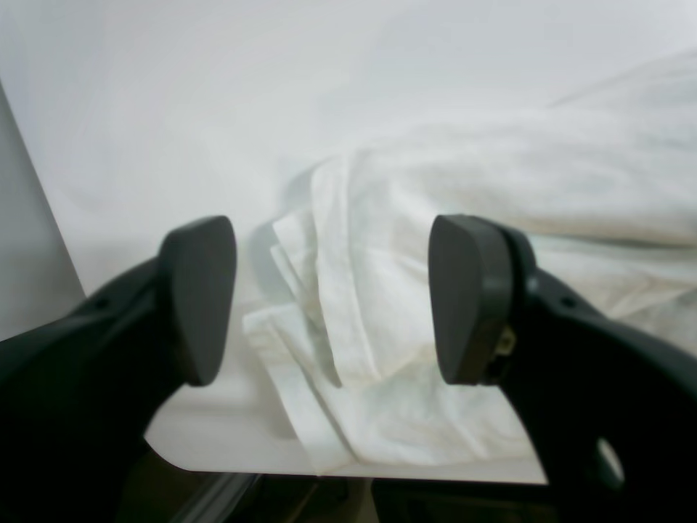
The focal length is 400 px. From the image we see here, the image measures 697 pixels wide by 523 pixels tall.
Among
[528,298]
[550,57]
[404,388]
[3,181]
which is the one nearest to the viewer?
[528,298]

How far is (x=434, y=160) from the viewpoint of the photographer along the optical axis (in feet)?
0.67

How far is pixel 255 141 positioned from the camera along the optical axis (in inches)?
9.40

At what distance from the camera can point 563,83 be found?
176 mm

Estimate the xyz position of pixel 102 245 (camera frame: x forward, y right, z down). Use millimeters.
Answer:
(303, -191, -13)

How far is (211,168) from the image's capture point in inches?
9.95

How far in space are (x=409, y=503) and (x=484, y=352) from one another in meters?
0.60

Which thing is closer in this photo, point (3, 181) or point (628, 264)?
point (628, 264)

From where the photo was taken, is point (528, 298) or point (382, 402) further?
point (382, 402)

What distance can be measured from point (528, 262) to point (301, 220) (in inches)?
6.80

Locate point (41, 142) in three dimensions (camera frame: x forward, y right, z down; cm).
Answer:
(29.7, -23.5, -9.1)

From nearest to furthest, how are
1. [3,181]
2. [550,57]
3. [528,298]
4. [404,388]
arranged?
[528,298]
[550,57]
[404,388]
[3,181]

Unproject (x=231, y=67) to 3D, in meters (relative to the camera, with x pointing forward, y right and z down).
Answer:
(0.234, -0.069, -0.116)

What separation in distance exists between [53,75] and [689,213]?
0.39m

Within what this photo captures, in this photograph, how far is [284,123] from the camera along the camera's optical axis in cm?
23.1

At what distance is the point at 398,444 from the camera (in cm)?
24.5

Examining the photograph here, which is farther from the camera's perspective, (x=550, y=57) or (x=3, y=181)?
(x=3, y=181)

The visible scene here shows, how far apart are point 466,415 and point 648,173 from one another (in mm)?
152

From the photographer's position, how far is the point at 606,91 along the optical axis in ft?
0.56

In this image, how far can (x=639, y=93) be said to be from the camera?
16.6cm

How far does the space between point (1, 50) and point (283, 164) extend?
0.821 ft

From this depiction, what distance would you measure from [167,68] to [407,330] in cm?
21.9

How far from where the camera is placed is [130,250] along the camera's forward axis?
11.55 inches
